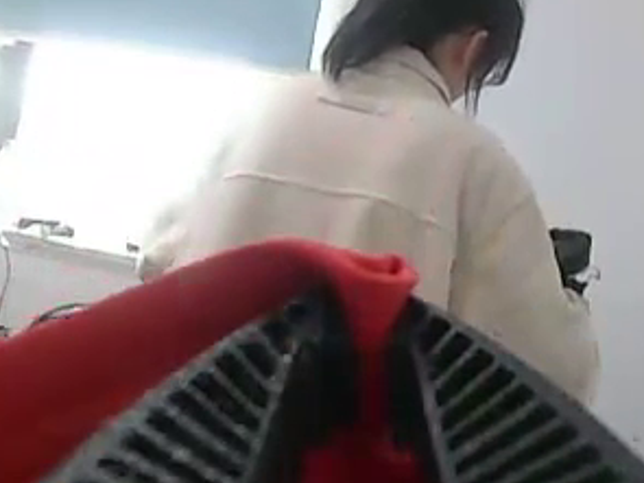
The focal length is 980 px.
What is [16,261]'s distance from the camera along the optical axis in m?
2.539

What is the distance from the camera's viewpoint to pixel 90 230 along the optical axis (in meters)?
2.518

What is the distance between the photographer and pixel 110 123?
8.242 ft

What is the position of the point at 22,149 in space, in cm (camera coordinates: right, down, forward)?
(-75.7, -23.9, 262.2)

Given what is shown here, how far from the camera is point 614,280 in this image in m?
1.838

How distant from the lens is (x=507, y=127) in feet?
6.403

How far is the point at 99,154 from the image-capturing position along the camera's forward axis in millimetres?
2522

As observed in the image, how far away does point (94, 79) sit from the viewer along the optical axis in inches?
99.85

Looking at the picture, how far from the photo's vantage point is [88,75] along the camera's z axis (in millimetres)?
2543

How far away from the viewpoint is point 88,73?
100.14 inches

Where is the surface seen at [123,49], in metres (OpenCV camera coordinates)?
(-0.486, -0.474, 2.467)
